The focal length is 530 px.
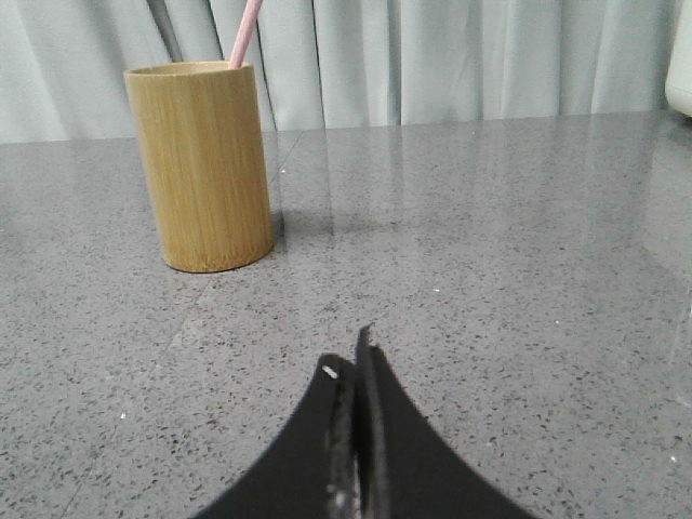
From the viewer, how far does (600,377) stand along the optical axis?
0.24 meters

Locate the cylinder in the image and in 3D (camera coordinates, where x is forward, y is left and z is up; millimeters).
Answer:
(202,165), at (334, 88, 51)

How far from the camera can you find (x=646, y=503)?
0.18 metres

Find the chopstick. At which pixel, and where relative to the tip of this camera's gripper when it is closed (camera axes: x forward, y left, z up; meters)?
[245, 32], offset (0.209, 0.062, 0.162)

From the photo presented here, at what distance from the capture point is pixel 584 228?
1.286 ft

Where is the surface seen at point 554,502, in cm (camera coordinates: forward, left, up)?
(18.6, -7.3, -8.8)

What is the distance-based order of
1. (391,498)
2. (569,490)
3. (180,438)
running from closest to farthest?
(391,498) < (569,490) < (180,438)

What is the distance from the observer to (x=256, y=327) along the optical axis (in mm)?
301

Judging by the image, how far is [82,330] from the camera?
0.31 meters

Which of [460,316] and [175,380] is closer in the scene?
[175,380]

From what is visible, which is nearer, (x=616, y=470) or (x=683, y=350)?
(x=616, y=470)

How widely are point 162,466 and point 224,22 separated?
636 mm

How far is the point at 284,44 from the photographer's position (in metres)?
0.71

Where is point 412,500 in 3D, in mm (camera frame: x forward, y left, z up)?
(64, -8, -30)

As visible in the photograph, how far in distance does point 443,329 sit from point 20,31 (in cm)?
74.6

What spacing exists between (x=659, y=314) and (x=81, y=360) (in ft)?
1.01

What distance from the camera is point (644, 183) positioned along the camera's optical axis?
1.552 ft

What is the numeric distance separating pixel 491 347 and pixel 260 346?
0.392ft

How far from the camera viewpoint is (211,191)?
1.122ft
